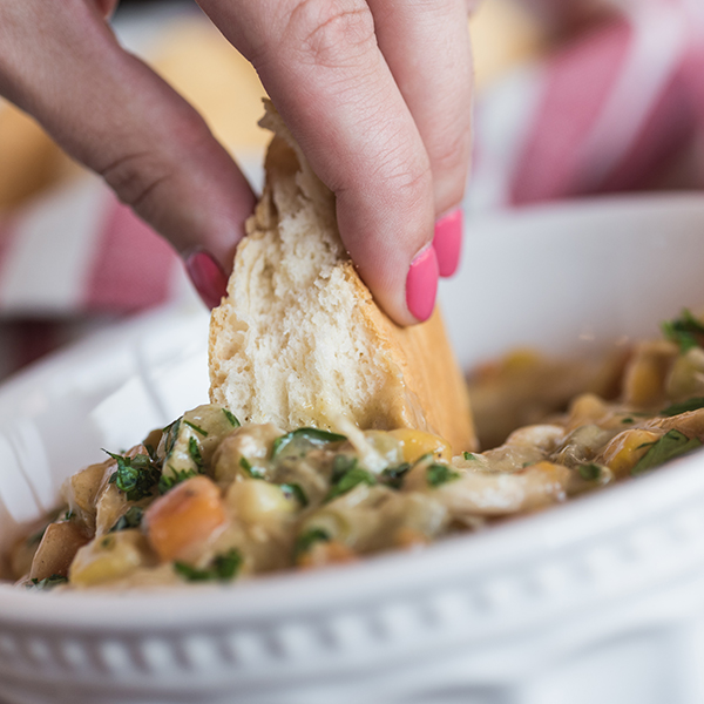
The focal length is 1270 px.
Prompt: What's the spatial distance between the green herb garnish @ (305, 435) and the bread slice @ (322, 324) in centimeters?
Response: 2.7

Prompt: Report the depth value at the green herb garnish @ (305, 435). Measure in centimeters.
Response: 19.1

